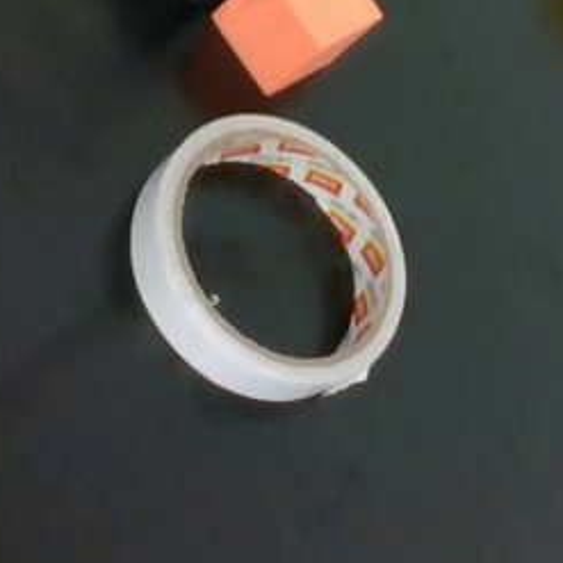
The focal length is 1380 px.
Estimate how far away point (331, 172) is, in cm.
49.4
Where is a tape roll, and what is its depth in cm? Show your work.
Pixel: (283, 147)
Opposite edges: (166, 159), (372, 365)
Size in pixels = sqrt((372 - 166)^2 + (365 - 159)^2) = 291 px
True size: about 9.6 cm
Distance from the camera = focal length * true size / size in pixels = 1380 * 9.6 / 291 = 45.5 cm
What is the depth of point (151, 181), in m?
0.45
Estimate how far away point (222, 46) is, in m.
0.51
